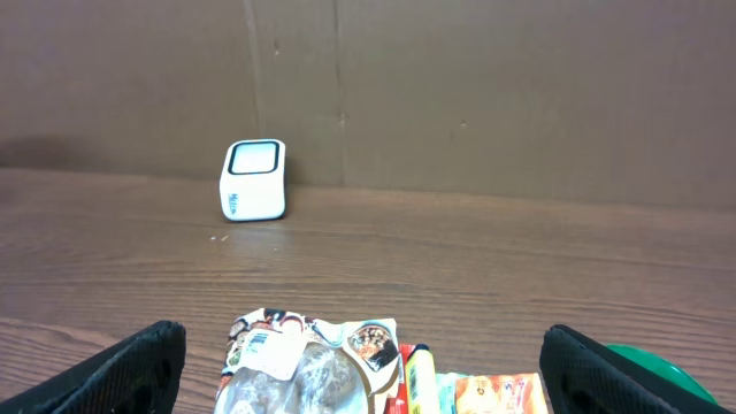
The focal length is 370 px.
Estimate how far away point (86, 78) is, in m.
0.68
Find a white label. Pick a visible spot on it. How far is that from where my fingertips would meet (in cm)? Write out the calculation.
Where the fingertips would meet: at (363, 342), depth ≈ 9.5 cm
White label: at (274, 349), depth ≈ 28.5 cm
Ahead = object depth - fingertip depth = 28.5 - 9.5 = 19.0 cm
Right of the fingertips ≈ -6.9 cm
Down from the fingertips ≈ 7.5 cm
Straight-line distance = sqrt(ahead^2 + right^2 + down^2) = sqrt(19.0^2 + (-6.9)^2 + 7.5^2) = 21.6 cm
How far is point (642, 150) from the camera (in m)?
0.53
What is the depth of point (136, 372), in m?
0.08
